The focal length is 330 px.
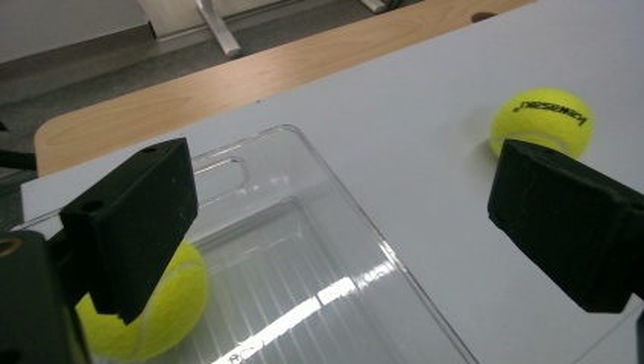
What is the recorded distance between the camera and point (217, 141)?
28.7 cm

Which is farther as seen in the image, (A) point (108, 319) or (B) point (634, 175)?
(B) point (634, 175)

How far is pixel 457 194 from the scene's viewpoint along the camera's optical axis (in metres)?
0.257

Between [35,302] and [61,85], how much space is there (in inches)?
66.34

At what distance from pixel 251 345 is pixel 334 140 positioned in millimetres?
172

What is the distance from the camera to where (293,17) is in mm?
1663

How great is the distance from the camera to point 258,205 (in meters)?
0.244

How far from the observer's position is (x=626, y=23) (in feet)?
1.351

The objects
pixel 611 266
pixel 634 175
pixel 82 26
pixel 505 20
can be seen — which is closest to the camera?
pixel 611 266

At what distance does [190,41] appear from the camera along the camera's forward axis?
1.529m

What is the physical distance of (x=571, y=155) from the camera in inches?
9.22

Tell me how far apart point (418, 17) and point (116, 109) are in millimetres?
394

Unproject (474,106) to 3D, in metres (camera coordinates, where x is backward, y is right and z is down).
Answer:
(-0.316, 0.147, -0.072)

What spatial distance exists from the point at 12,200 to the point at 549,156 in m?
1.382

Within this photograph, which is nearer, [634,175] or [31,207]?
[31,207]

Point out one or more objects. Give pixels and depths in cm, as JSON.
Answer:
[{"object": "tray ball", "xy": [155, 308], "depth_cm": 15.1}, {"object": "table ball", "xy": [541, 120], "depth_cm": 23.0}]

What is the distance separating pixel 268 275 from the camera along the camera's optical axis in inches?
8.47

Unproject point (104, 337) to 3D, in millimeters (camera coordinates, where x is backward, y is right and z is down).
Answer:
(-145, -96, 69)
